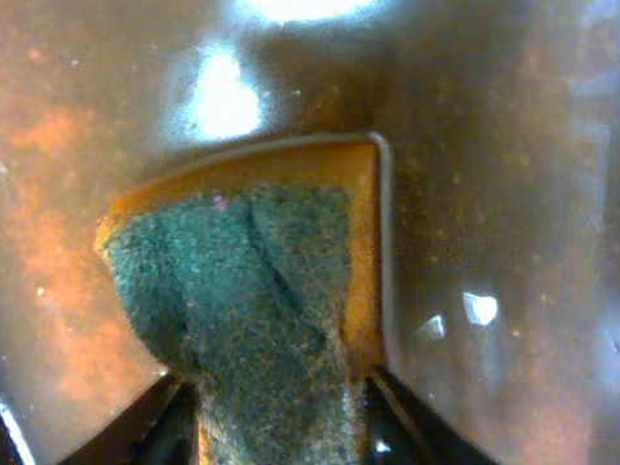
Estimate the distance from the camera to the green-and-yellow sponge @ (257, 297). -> That's 3.1 inches.
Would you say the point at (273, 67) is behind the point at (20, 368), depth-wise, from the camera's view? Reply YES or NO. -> NO
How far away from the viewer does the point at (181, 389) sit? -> Roughly 3.1 inches from the viewpoint.
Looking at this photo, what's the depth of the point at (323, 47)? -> About 3.2 inches from the camera.
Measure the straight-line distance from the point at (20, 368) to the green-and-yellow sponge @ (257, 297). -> It's about 3.0 inches.
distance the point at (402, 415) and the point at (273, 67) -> About 2.7 inches, straight-line.
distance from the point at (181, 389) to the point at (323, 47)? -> Close to 2.8 inches.
